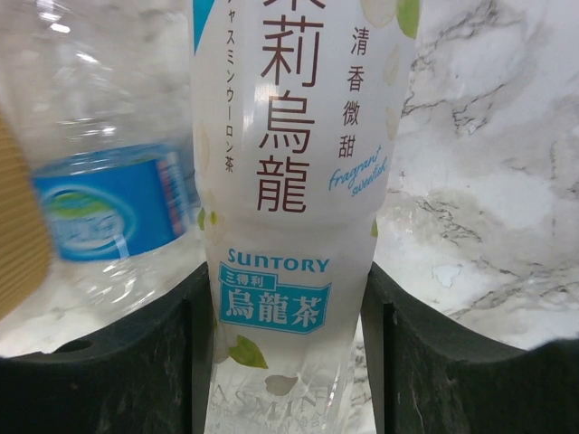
checking depth order, the point at <155, 42> or the point at <223, 36> nearer the camera? -> point at <223, 36>
How much distance separates the camera from the point at <454, 257>? [cm] Number only. -> 21.5
Looking at this photo, would you say the point at <24, 25> is nearer to the camera than the point at <267, 161>? True or false? -> false
From the camera, how far is the point at <431, 64>? [cm] Number only. -> 18.5
What's the depth of the point at <123, 29> in this frame? [cm] Number only. -> 19.5
Measure the point at <431, 64> to the point at <223, 36>, straight line. [cm] Number only. -> 13.3
